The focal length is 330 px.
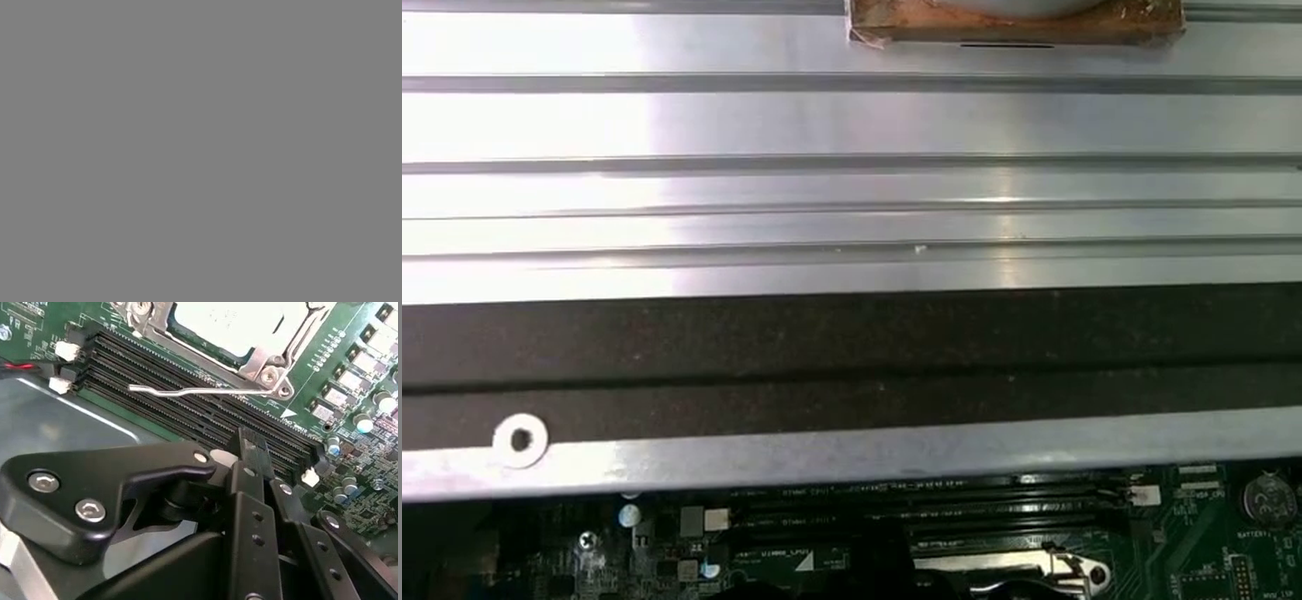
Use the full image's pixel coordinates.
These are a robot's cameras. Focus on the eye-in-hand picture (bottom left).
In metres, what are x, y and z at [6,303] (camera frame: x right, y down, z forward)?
(-0.098, -0.075, 0.176)

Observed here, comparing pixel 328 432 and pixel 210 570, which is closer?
pixel 210 570

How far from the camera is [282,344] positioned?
15.5 centimetres

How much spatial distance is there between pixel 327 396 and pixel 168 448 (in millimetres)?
94

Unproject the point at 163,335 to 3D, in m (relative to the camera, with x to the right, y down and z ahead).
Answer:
(-0.017, -0.056, 0.166)

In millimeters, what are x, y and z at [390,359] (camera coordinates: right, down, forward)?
(91, -43, 153)

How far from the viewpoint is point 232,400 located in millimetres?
178

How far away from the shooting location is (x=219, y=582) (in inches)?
2.75

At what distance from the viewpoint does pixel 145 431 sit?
20.3 centimetres

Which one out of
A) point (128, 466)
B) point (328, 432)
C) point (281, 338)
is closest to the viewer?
point (128, 466)

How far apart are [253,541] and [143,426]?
13.3 cm

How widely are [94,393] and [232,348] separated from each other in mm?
84

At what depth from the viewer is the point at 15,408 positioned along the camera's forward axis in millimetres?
176

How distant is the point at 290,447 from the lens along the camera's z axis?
0.188m

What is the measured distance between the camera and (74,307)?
0.171 meters

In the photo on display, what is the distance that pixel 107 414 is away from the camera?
0.200 meters

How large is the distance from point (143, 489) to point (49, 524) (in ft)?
0.103

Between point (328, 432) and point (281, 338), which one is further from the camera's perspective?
point (328, 432)

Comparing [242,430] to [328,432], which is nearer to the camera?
[242,430]

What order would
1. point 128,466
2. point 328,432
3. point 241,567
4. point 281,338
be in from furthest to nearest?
point 328,432
point 281,338
point 128,466
point 241,567

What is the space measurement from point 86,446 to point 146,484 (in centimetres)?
9.5

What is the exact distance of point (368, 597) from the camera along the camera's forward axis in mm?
91

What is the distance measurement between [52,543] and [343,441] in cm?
16.1
